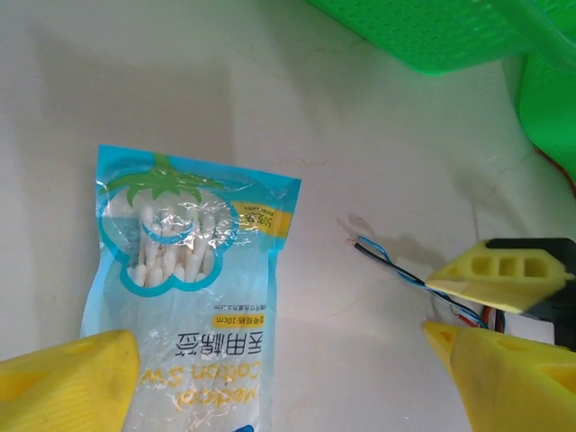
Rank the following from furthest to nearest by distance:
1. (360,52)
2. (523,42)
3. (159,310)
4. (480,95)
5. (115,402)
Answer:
(480,95), (360,52), (523,42), (159,310), (115,402)

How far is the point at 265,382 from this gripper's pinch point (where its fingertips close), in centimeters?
9.7

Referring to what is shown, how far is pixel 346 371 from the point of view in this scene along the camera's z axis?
20.7cm

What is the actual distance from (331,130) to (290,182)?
2.26 inches

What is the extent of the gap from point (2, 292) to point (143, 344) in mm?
57

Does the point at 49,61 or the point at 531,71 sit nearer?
the point at 49,61

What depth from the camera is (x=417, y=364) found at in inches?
9.19

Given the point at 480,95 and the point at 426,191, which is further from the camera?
the point at 480,95

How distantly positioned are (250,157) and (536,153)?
285 millimetres

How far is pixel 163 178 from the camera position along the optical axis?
157 millimetres

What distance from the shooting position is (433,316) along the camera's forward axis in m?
0.244

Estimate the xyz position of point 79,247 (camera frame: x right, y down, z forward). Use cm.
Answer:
(-8.9, 1.4, 15.0)

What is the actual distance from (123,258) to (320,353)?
119mm

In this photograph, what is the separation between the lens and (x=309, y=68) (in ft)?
0.703

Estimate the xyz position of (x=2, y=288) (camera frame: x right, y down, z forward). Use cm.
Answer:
(-11.2, 2.9, 13.7)

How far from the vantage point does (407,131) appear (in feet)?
0.815

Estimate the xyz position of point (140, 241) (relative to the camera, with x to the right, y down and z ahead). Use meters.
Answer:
(-0.063, 0.011, 0.150)

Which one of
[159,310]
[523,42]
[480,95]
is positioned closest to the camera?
[159,310]

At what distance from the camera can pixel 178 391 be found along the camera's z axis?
0.503ft

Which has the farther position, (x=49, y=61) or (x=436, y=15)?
(x=436, y=15)

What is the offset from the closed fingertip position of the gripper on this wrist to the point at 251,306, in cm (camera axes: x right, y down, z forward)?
(-1.9, 0.8, 7.2)

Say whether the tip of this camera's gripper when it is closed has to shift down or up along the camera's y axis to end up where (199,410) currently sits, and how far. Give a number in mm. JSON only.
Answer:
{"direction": "down", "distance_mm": 52}

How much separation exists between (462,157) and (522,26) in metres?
0.127

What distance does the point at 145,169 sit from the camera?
15.5 cm

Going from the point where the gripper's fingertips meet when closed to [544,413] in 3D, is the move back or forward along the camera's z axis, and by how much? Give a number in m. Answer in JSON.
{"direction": "back", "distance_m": 0.032}

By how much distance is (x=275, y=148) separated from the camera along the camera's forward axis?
0.199m

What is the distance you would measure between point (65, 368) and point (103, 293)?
0.250 feet
